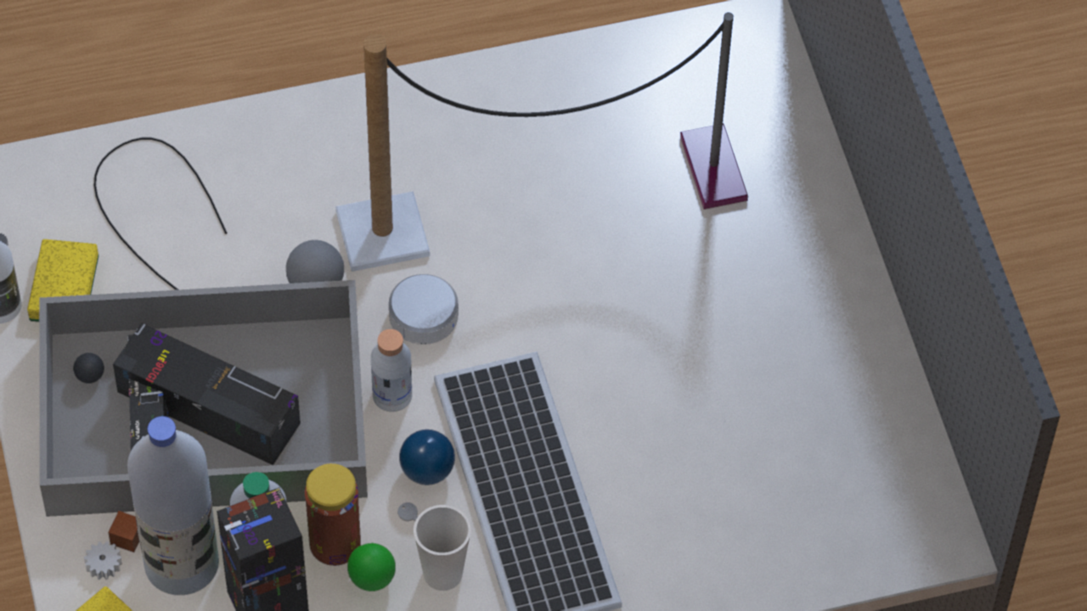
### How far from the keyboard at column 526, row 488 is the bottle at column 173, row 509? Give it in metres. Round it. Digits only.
0.5

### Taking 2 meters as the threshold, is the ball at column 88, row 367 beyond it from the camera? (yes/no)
Yes

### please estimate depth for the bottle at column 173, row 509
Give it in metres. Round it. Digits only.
4.0

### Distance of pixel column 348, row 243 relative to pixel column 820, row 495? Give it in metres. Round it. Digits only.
0.7

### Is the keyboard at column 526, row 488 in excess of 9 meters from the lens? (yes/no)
No

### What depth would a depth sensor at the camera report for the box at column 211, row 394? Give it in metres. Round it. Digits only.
4.2

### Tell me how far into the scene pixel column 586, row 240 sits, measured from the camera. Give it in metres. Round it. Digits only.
4.4

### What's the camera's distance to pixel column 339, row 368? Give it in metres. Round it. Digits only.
4.3

